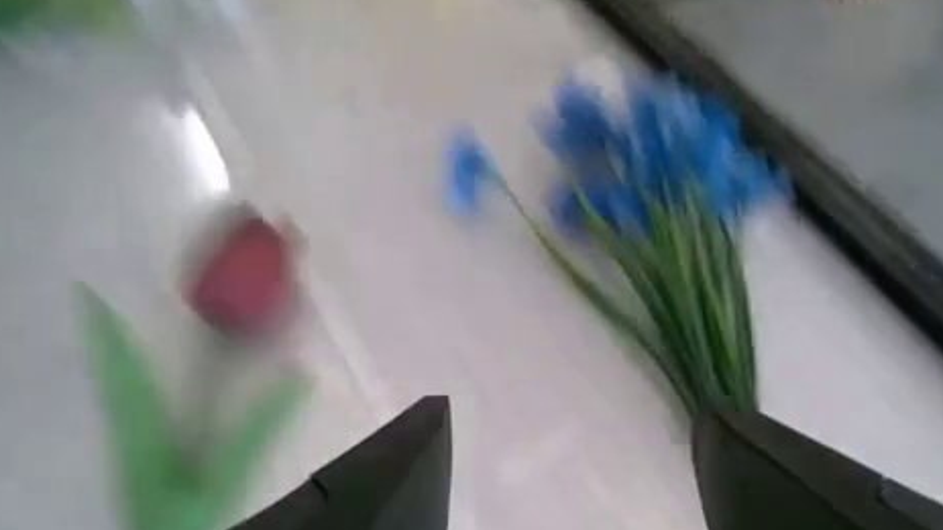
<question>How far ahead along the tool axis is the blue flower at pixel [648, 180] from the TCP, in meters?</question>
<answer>0.198 m in the pointing direction.</answer>
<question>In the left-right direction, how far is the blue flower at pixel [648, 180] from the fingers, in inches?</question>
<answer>2.1 in to the right, more or less.</answer>
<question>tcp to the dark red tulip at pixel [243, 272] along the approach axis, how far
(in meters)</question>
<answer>The dark red tulip at pixel [243, 272] is 0.130 m ahead.</answer>
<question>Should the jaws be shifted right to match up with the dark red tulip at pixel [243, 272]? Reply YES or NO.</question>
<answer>NO.</answer>
